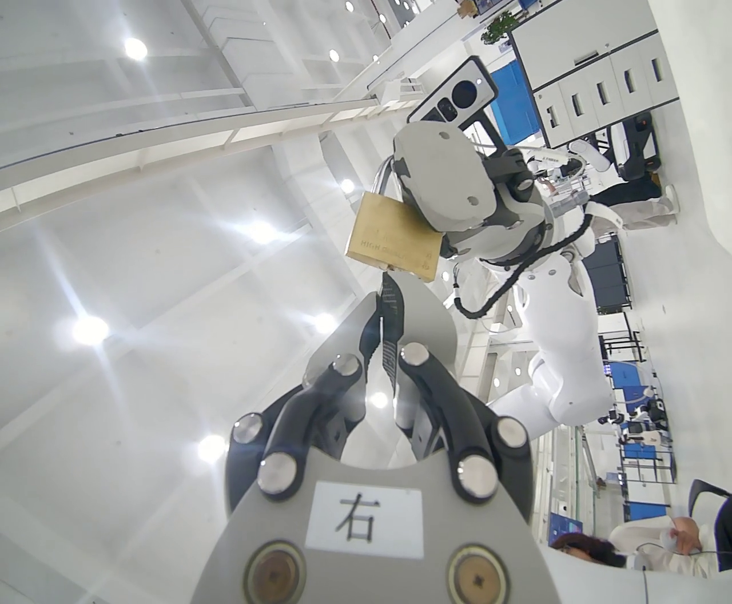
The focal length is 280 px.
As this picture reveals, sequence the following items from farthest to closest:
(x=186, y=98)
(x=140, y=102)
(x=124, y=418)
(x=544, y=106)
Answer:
(x=186, y=98), (x=140, y=102), (x=124, y=418), (x=544, y=106)

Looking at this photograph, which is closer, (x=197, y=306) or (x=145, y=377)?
(x=145, y=377)

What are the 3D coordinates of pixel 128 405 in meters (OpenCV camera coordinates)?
(-2.213, 1.121, 2.367)

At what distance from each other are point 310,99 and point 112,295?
388.9 centimetres

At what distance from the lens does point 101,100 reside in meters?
2.481

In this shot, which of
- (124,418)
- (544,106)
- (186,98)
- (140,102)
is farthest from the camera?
(186,98)

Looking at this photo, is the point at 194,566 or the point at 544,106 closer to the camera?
the point at 544,106

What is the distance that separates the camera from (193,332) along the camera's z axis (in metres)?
2.846

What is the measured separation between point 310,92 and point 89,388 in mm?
4792

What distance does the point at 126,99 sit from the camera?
262.7 centimetres

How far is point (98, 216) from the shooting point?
8.082 ft

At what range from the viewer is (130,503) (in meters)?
2.218

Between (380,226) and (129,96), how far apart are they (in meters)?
4.091

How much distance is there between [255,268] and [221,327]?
0.832m

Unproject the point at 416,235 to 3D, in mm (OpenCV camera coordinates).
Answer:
(27, -27, 148)

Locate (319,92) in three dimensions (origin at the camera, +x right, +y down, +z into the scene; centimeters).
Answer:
(-77.1, -320.5, 443.6)

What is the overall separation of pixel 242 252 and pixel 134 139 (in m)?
1.504

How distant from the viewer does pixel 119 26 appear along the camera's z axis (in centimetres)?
257.2

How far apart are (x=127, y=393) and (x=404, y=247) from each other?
3.331 meters

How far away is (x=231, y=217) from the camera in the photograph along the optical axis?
11.076 ft

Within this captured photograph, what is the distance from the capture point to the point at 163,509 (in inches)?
93.00

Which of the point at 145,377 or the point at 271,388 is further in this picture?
the point at 271,388

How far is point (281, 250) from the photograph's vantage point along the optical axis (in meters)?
3.726
